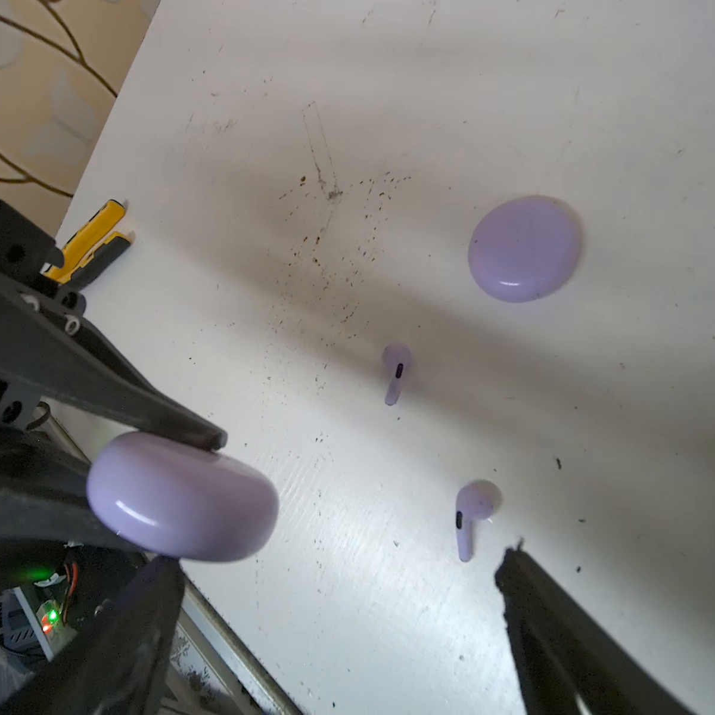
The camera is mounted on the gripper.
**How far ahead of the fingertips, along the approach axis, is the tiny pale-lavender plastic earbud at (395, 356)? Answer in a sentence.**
To be level with the tiny pale-lavender plastic earbud at (395, 356), the gripper must still advance 0.135 m.

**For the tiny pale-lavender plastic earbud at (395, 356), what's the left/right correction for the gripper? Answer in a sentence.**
The lateral offset of the tiny pale-lavender plastic earbud at (395, 356) from the gripper fingertips is 0.033 m right.

